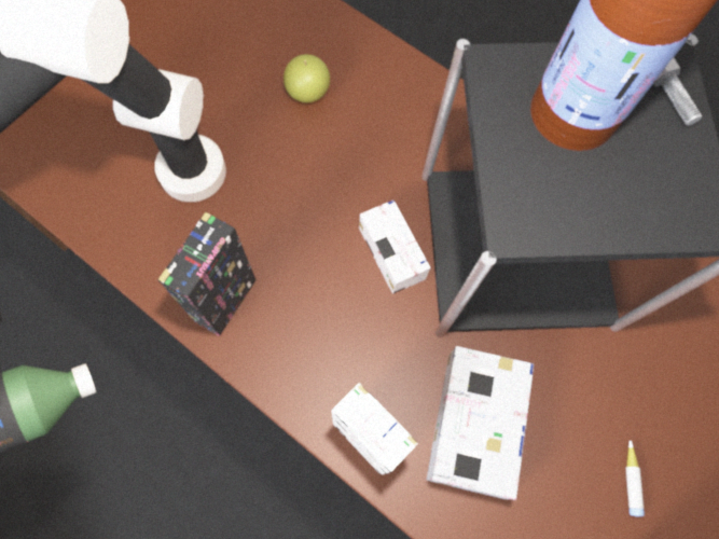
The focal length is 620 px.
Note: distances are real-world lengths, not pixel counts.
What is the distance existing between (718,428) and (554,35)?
1689 mm

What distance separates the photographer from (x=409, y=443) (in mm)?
650

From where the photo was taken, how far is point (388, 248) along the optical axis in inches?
33.07

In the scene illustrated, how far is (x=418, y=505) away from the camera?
0.784 meters

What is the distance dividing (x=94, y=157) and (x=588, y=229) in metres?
0.716

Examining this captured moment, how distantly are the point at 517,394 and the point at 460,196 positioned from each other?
0.297m

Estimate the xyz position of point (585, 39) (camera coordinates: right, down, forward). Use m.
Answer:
(0.181, -0.184, 0.498)

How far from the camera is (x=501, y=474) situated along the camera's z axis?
0.741 meters

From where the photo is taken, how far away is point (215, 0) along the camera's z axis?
103.2 centimetres

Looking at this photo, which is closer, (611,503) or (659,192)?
(659,192)

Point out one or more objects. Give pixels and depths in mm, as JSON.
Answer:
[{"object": "box", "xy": [393, 247], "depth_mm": 841}]

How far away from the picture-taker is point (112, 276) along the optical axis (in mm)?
870

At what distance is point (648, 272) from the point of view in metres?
0.895

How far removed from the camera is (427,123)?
966 millimetres

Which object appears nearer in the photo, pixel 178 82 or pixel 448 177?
pixel 178 82

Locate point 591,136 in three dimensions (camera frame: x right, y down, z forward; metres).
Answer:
(0.219, -0.126, 0.590)

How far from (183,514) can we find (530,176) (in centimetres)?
139.7

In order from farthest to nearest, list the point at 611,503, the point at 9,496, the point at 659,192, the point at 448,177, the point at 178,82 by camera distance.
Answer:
the point at 9,496
the point at 448,177
the point at 611,503
the point at 178,82
the point at 659,192
